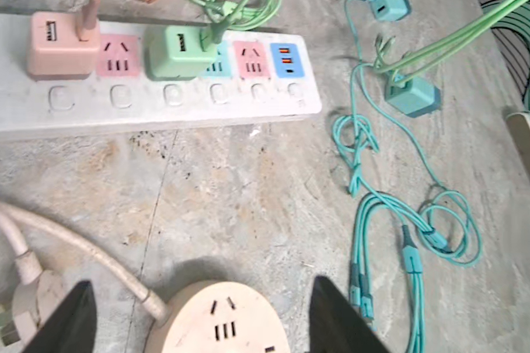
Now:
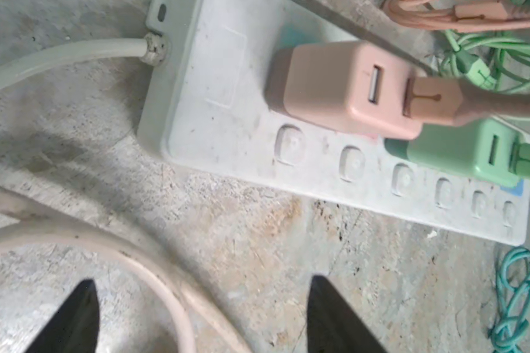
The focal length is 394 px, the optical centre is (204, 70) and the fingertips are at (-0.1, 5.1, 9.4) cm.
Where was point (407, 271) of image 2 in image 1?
[239, 164]
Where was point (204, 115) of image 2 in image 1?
out of view
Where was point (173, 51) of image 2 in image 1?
out of view
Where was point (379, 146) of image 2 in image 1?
[143, 79]
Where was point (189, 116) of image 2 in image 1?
out of view
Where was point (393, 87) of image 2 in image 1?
[66, 28]
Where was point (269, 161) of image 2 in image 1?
[46, 111]
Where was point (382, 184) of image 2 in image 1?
[155, 101]
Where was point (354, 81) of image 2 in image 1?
[33, 34]
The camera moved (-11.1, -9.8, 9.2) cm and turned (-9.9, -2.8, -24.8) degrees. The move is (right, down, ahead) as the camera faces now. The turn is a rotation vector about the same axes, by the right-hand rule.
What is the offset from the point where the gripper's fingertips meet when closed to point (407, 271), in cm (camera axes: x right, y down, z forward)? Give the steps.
In image 1: (239, 164)
Lens distortion: small
With the camera's turn undone = (239, 164) rotated by (9.9, 2.8, 24.8) degrees = (229, 106)
Shift in x = 229 − 407 = -178 px
Pixels from centre = 229 − 204 = 25 px
Depth = (focal length × move right − pixels from centre × move ahead) / shift = (394 × (-11.1) − 25 × 9.2) / (-178) = (-4373.4 − 230) / (-178) = -4603.4 / (-178) = 25.9 cm
Right of the camera ≈ 13.5 cm
Down from the camera ≈ 12.3 cm
From the fingertips = (right, down, depth) − fingertips = (13.5, 12.3, 25.9) − (-0.1, 5.1, 9.4) = (13.6, 7.2, 16.5) cm
Is that point where the fingertips would close? no
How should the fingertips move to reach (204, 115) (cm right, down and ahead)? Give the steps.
In image 1: out of view, so can't triangulate
Depth ≈ 15.2 cm
Right of the camera = (x − centre x) × depth / focal length = (204 − 204) × 15.2 / 394 = 0.0 cm
Down from the camera = (y − centre y) × depth / focal length = (115 − 70) × 15.2 / 394 = 1.7 cm
From the fingertips = (right, down, depth) − fingertips = (0.0, 1.7, 15.2) − (-0.1, 5.1, 9.4) = (0.1, -3.4, 5.8) cm
Is that point where the fingertips would close? no
